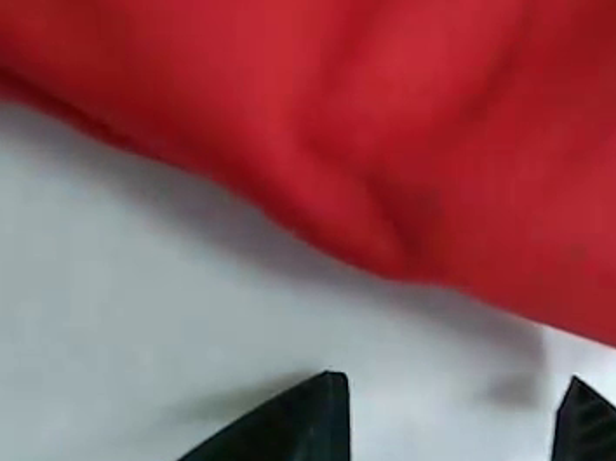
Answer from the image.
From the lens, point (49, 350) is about 4.7 inches away.
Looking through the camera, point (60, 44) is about 3.6 inches away.
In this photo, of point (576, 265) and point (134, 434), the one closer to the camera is point (576, 265).
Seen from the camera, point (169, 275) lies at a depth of 4.7 inches.
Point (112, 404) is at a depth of 4.8 inches.
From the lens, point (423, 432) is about 4.9 inches away.
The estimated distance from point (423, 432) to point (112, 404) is 1.9 inches.
